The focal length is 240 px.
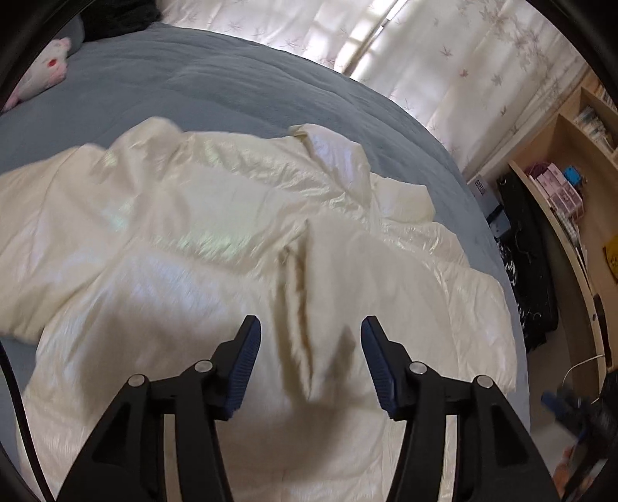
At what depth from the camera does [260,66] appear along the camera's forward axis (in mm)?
412

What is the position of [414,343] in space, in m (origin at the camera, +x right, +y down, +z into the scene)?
(0.077, 0.061, 0.156)

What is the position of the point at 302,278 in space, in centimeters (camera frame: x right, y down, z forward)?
(-0.4, 1.0, 14.0)

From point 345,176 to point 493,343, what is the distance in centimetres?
25.3

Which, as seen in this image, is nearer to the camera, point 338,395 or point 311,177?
point 338,395

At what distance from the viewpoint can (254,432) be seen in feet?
0.325

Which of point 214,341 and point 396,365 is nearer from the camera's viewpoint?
point 396,365

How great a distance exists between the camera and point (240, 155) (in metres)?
0.179

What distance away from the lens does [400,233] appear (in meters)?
0.227

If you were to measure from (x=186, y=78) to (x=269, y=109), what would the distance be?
168 millimetres

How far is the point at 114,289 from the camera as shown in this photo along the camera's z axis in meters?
0.089

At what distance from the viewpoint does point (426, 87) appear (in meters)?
0.717

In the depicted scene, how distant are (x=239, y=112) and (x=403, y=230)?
27.0 cm

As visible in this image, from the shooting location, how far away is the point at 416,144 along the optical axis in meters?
0.575

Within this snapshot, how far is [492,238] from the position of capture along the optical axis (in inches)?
21.52

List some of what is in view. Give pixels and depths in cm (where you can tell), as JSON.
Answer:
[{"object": "puffer jacket", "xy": [193, 239]}, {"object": "plush toy", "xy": [46, 73]}, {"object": "bed", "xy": [216, 81], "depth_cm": 30.0}]

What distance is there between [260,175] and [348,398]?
6.66 inches

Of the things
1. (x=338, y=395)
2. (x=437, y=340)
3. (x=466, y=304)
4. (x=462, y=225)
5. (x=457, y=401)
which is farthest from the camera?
(x=462, y=225)
